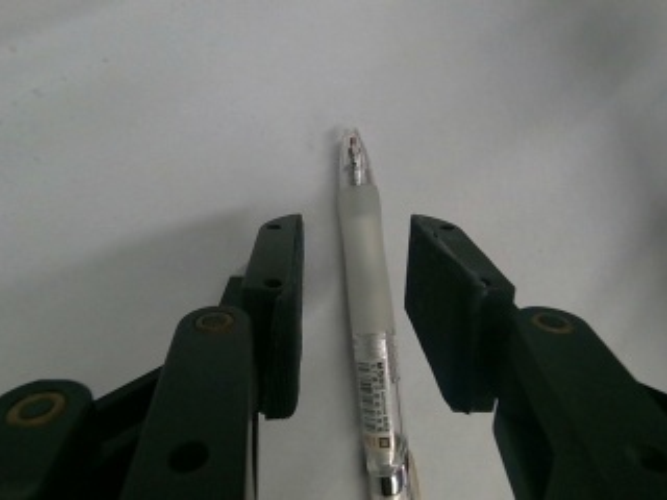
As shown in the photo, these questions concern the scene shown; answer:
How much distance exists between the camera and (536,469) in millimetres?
64

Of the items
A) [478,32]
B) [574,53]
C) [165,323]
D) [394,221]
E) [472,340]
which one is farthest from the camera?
[574,53]

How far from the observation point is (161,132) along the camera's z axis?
104 millimetres

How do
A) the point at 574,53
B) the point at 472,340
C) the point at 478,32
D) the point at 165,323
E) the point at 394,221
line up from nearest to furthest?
the point at 472,340, the point at 165,323, the point at 394,221, the point at 478,32, the point at 574,53

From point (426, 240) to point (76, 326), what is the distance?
7.5 centimetres

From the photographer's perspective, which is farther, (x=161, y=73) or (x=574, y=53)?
(x=574, y=53)

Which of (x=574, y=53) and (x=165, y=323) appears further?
(x=574, y=53)

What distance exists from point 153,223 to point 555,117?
0.16 meters

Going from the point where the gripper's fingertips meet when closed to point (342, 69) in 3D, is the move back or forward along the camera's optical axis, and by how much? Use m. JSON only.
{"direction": "forward", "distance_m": 0.019}

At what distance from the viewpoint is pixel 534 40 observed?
17.8cm

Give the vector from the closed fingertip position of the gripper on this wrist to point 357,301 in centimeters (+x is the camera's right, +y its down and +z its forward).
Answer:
(-0.1, 1.2, 1.1)

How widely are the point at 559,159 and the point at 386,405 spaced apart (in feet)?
0.41

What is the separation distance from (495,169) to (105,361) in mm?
136

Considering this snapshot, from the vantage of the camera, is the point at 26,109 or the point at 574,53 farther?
the point at 574,53

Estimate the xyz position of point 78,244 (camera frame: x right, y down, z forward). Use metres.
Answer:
(-0.054, -0.001, 0.094)

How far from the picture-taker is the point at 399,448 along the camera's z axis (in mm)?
122

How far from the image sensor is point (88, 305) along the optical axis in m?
0.09

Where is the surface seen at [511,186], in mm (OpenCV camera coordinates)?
(65, -23, 167)

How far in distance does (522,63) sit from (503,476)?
15.1 centimetres

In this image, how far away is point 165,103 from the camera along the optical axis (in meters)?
0.10

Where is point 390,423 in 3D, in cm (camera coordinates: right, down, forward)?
(1.5, 4.7, 12.1)

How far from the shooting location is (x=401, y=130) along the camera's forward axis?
141 millimetres

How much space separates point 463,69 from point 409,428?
0.12 metres

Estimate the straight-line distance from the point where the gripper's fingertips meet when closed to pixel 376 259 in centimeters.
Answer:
1.3

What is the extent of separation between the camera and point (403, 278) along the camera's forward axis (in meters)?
0.14

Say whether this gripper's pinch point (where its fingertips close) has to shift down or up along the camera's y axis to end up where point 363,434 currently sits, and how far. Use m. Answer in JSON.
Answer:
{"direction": "down", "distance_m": 0.048}

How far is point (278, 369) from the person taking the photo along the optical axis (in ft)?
0.24
